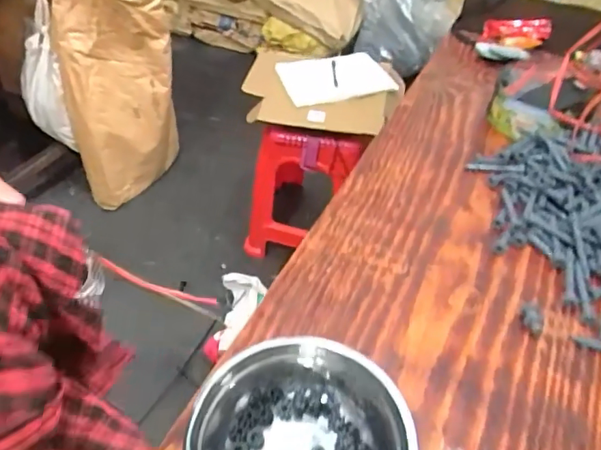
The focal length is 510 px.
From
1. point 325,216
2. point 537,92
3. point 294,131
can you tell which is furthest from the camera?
point 294,131

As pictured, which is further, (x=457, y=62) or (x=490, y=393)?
(x=457, y=62)

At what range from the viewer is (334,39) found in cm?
259.2

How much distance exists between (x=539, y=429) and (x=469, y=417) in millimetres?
77

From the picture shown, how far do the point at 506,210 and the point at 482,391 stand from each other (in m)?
0.33

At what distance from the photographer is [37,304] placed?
29.0cm

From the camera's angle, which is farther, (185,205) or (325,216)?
(185,205)

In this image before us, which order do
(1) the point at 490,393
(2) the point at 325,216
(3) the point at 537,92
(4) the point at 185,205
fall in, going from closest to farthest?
(1) the point at 490,393
(2) the point at 325,216
(3) the point at 537,92
(4) the point at 185,205

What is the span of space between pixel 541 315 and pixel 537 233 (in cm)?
16.0

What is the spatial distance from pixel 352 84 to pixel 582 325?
3.254ft

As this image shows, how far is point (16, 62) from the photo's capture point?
172.7 centimetres

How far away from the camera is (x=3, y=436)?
0.814 ft

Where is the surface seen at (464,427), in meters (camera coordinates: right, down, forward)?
(0.185, 0.230, 0.575)

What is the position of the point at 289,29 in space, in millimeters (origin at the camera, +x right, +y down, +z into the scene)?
(-57, -984, 2551)

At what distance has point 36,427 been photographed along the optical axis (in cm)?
26.7

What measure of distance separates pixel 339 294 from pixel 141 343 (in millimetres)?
970

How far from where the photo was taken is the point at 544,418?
58.1cm

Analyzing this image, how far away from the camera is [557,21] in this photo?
121.5 cm

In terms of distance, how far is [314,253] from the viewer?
75.8 centimetres

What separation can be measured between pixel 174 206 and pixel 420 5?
1.63 meters

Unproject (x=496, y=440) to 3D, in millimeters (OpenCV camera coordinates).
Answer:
(216, 238, 558)

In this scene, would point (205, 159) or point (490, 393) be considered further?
point (205, 159)

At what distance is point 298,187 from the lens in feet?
6.58
